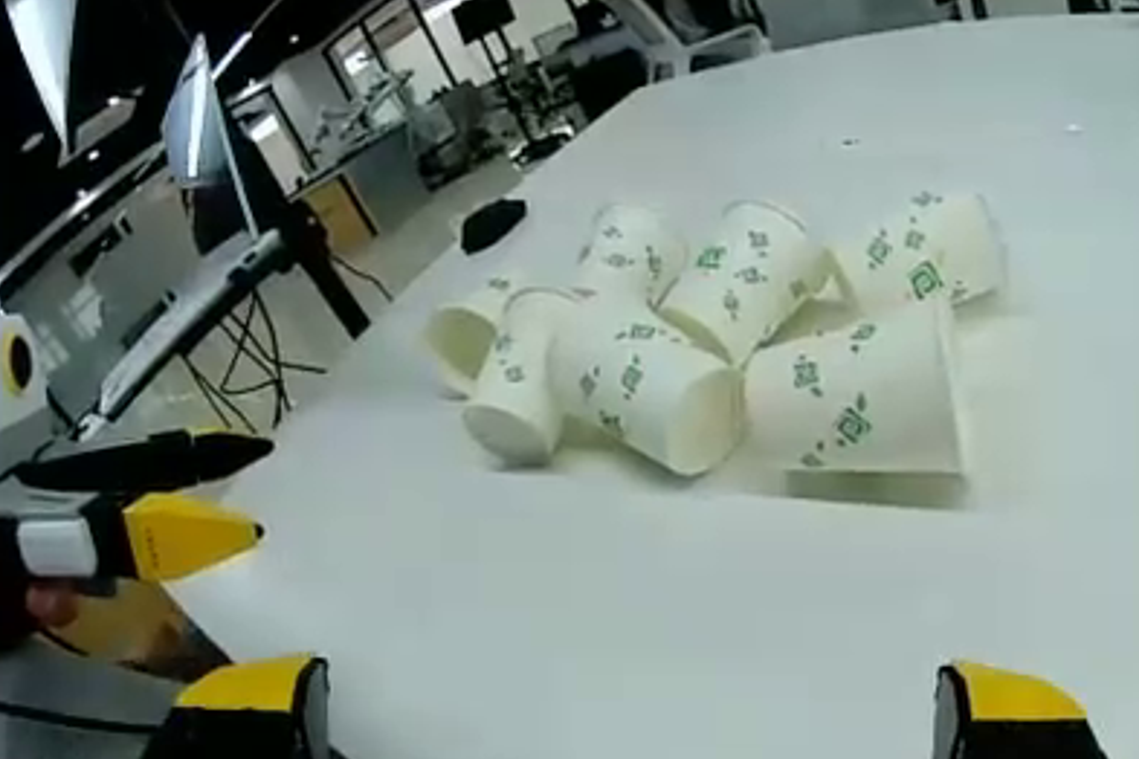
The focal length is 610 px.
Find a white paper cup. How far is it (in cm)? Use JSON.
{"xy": [665, 398], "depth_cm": 26.4}
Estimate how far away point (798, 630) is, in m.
0.204
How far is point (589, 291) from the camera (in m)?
0.370
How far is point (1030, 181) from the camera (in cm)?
37.0
